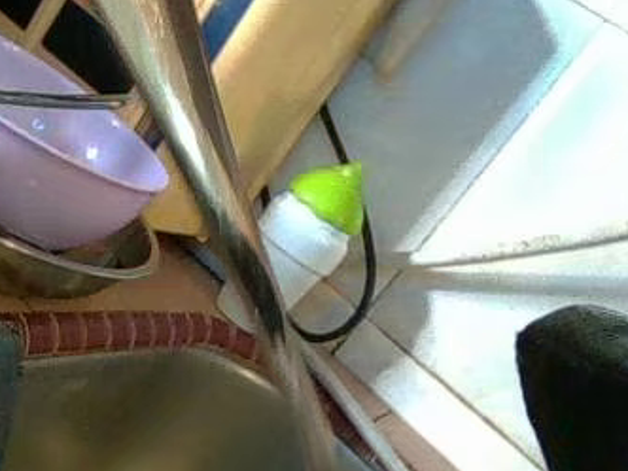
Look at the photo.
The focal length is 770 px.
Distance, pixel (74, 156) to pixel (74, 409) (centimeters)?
12.1 cm
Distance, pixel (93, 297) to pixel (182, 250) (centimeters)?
15.2 cm
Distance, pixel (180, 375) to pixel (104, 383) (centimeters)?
6.1 cm
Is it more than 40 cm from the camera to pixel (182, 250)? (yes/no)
yes
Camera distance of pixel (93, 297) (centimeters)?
33.5 cm
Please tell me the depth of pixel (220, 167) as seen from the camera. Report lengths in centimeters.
9.0 cm
